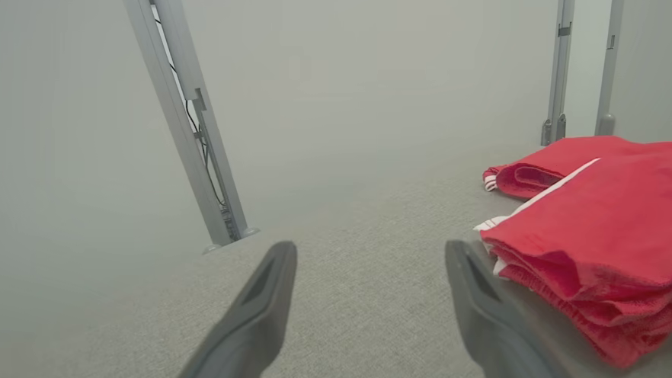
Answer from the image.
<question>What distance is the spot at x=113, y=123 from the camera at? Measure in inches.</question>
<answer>23.4 in</answer>
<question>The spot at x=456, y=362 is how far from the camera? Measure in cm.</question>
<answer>20.0 cm</answer>
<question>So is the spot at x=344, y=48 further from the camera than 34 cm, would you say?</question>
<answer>yes</answer>
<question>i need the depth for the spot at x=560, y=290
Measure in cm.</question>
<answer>19.2 cm</answer>
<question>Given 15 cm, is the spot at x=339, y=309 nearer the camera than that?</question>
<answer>no</answer>
